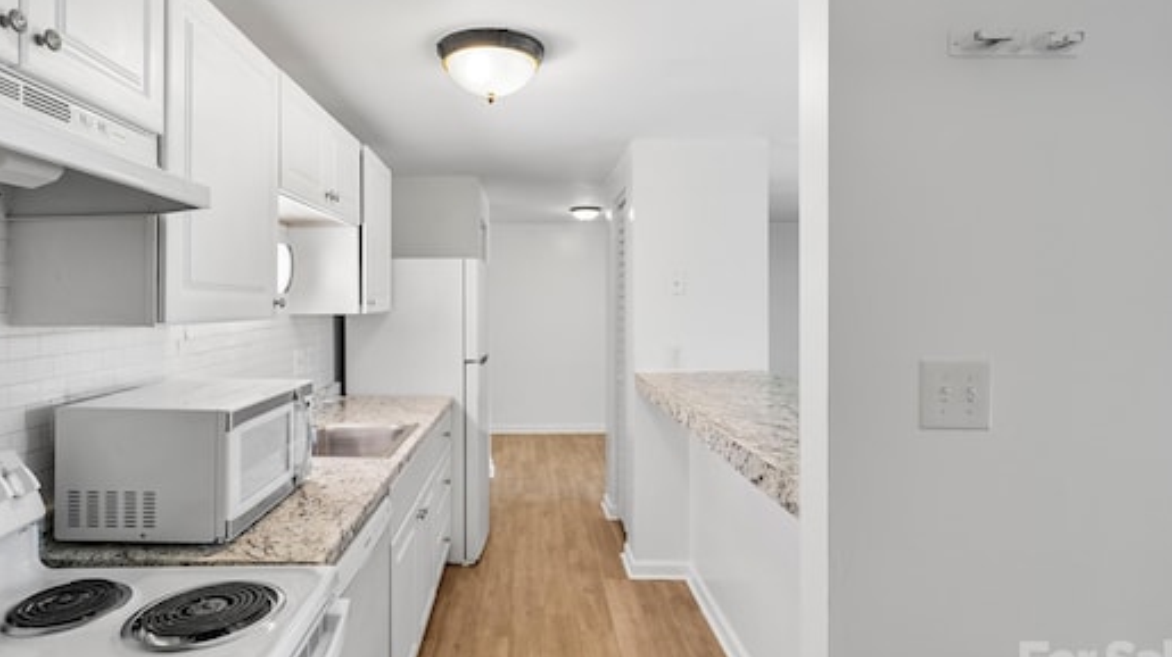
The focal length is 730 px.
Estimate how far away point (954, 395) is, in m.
1.29
